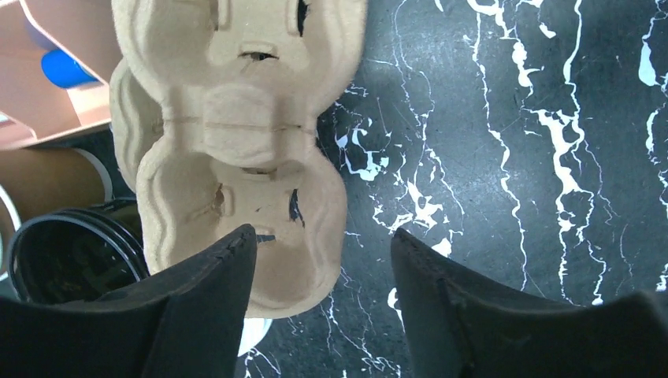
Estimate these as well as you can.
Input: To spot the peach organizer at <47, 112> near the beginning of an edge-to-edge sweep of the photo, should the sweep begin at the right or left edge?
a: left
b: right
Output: a
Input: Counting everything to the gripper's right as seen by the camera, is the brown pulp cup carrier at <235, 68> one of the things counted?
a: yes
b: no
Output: b
